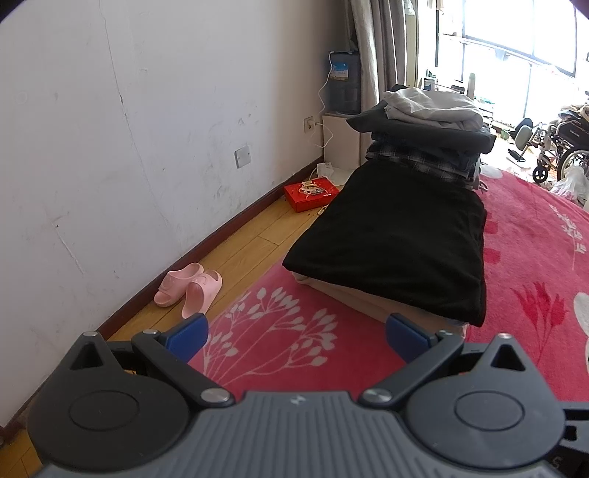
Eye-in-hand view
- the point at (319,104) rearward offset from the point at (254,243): 0.22 m
